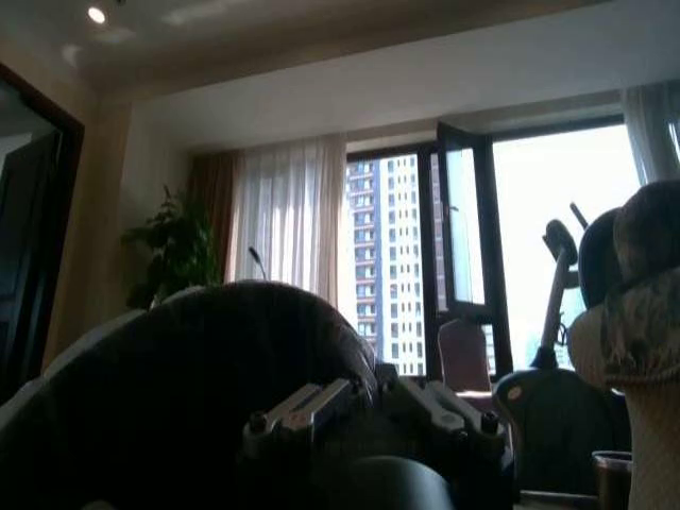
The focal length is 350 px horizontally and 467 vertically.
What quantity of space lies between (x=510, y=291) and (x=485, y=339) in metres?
0.460

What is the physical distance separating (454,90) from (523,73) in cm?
54.1

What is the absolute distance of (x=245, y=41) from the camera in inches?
107.44

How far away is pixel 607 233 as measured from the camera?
3.955 ft

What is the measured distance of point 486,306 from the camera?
122.22 inches

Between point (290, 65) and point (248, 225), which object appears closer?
point (290, 65)

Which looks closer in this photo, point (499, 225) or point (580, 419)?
point (580, 419)

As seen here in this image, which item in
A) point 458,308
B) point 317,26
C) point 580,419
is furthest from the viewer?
point 458,308

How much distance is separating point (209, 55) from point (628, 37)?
10.520ft

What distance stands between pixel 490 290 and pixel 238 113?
8.549 ft

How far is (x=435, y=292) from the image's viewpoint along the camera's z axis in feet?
10.625

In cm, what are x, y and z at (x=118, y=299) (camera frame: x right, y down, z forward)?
(-180.5, 22.1, 276.1)

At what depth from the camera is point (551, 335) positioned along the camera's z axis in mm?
2040

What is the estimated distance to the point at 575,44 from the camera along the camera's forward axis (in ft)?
8.308

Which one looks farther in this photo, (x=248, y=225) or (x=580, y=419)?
(x=248, y=225)

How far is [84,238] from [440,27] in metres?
3.026

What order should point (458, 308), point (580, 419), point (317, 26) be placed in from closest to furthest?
1. point (580, 419)
2. point (317, 26)
3. point (458, 308)

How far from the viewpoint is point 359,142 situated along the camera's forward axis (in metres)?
3.574

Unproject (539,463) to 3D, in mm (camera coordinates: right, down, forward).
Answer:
(1112, 854, 1935)

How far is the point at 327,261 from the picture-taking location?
3326mm

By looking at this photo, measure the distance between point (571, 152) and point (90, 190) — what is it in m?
4.337

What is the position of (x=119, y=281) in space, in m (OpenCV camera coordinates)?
(-1.810, 0.113, 2.783)

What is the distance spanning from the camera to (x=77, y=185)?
2.857 meters
